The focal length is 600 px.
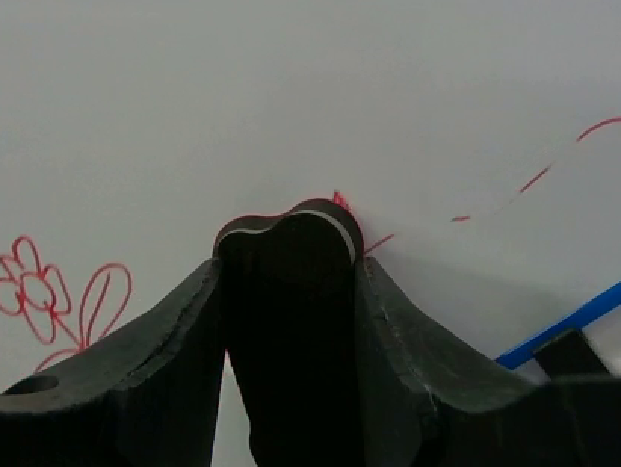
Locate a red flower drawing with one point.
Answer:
(52, 296)

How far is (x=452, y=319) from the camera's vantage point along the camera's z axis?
173 millimetres

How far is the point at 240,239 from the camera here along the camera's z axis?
0.142 m

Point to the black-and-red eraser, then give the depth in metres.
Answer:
(289, 345), 0.145 metres

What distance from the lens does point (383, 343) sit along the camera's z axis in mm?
93

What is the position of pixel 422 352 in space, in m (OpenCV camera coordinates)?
(0.016, 0.017, 0.088)

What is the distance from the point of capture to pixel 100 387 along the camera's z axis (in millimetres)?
75

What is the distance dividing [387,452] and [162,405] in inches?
1.30

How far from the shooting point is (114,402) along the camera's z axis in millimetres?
68

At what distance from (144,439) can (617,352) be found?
14.2 centimetres

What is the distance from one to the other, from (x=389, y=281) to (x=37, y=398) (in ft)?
0.246

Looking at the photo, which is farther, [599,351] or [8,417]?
[599,351]

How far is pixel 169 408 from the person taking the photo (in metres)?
0.090

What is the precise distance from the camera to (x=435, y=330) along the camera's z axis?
0.320 ft

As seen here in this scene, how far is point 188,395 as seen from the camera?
10.1 centimetres

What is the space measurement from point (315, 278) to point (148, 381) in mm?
65

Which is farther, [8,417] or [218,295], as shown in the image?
[218,295]

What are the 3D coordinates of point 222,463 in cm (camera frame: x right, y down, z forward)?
(-2.8, 7.3, 19.4)
